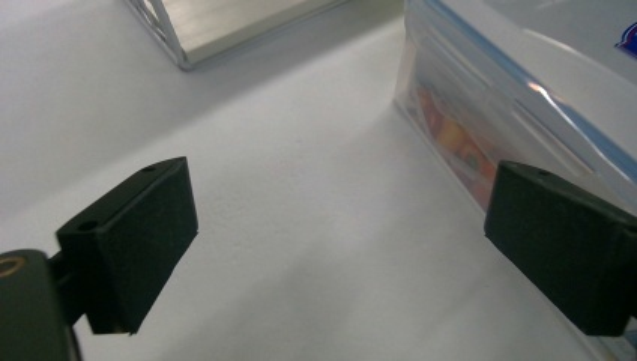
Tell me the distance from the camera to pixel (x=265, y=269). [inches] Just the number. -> 5.4
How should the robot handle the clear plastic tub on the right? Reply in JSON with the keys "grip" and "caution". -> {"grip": "hold it gently but firmly by its sides or rim", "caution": "keep it level so nothing inside spills, and avoid squeezing the plastic too hard"}
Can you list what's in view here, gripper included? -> Two dark gripper fingers, a clear plastic container, a pale flat object with a metallic-looking edge, and a whitish surface
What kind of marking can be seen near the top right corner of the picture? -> Part of a dark blue logo or label
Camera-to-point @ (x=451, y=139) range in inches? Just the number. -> 6.1
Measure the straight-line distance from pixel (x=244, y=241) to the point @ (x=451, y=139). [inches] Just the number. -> 4.2
